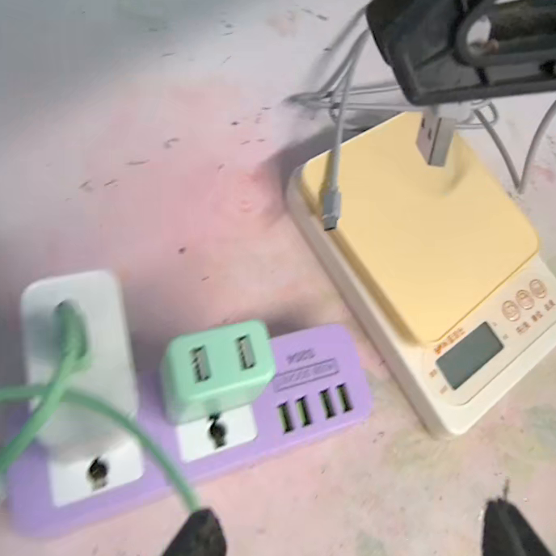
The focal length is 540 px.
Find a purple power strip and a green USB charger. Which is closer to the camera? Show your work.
Purple power strip: at (318, 359), depth ≈ 27.0 cm
Green USB charger: at (216, 372), depth ≈ 20.9 cm
Depths: 20.9 < 27.0
Answer: green USB charger
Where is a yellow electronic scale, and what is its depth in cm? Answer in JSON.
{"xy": [431, 254], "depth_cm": 31.9}
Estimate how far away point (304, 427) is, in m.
0.254
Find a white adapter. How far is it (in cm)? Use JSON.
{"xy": [75, 436], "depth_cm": 18.6}
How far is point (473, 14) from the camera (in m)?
0.099
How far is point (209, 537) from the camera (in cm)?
8.4
